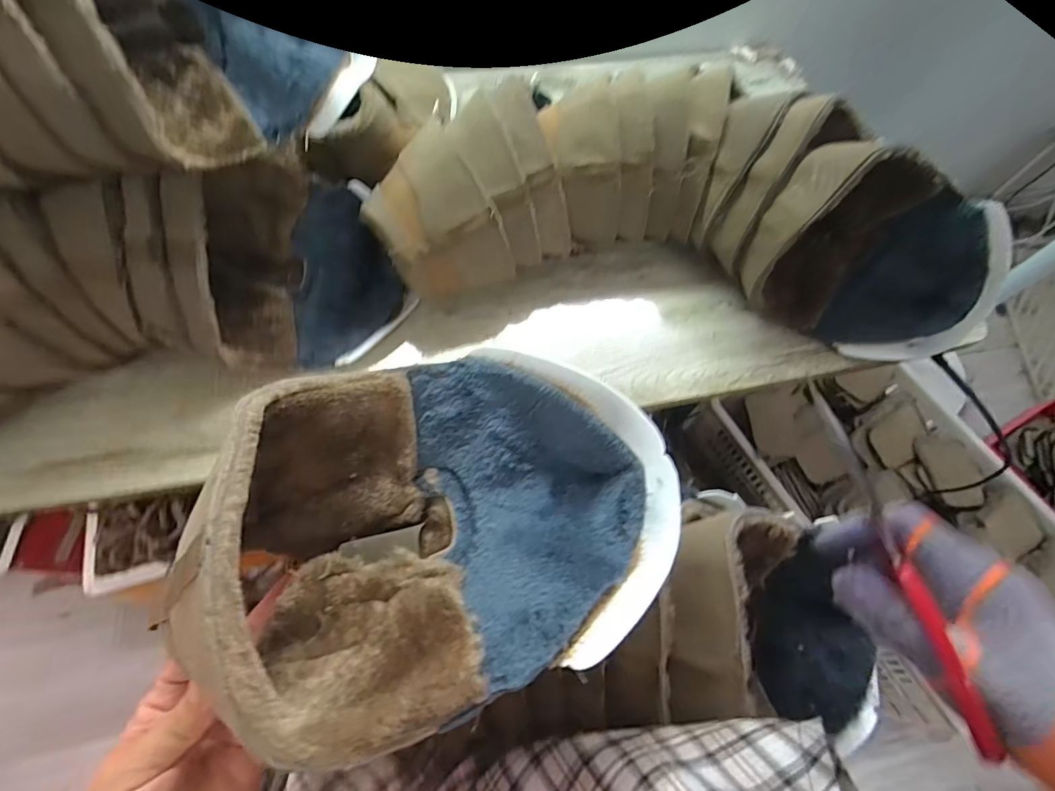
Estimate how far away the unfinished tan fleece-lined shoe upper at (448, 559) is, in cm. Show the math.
Opposite edges: (174, 556), (675, 553)
True span ≈ 26.5 cm
Span in the image = sqrt((675 - 174)^2 + (556 - 553)^2) = 501 px
Focal length ≈ 470 px
Distance from the camera = focal length * true span / span in the image = 470 * 26.5 / 501 = 24.9 cm
